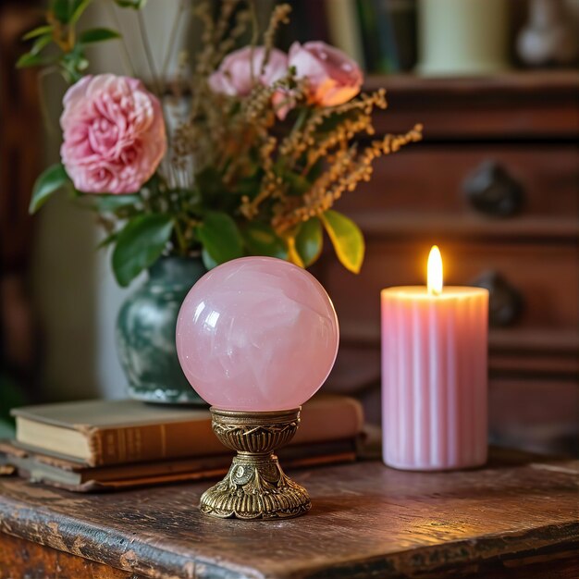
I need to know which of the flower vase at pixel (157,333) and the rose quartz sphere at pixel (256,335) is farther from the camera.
the flower vase

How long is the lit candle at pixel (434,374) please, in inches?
5.7 in

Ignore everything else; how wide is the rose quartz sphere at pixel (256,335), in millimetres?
89 mm

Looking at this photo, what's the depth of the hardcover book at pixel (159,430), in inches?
42.1 in

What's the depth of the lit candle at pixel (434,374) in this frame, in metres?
1.107 m

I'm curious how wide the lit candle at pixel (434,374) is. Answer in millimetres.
67 mm

